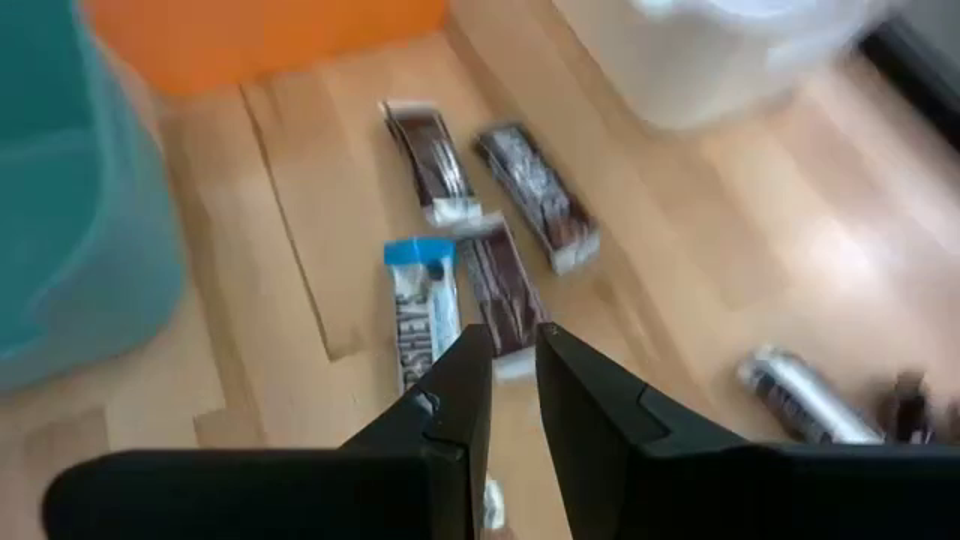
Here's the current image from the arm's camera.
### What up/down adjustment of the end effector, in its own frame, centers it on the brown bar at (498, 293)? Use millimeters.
Down 30 millimeters.

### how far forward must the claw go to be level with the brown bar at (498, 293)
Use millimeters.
100 millimeters.

